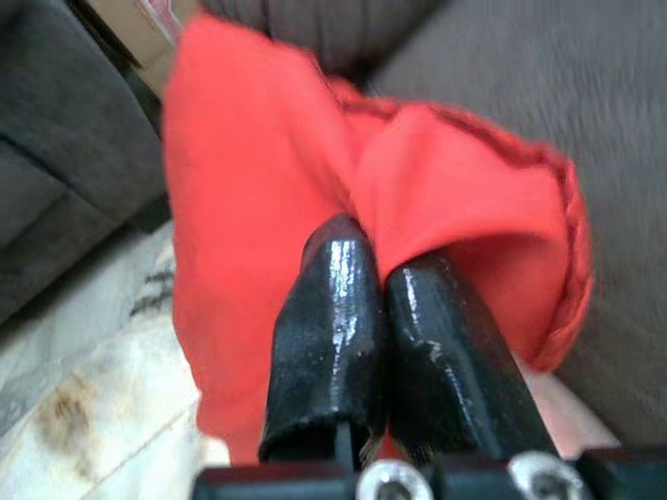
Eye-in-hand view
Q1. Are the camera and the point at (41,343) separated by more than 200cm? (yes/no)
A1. no

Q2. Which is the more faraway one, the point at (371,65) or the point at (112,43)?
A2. The point at (112,43) sits farther back.

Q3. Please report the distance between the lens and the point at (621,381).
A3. Close to 15cm.

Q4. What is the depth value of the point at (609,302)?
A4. Somewhere near 15cm.

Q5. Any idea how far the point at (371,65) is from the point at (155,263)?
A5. Roughly 77cm in a straight line.

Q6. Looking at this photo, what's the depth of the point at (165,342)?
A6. Close to 78cm.

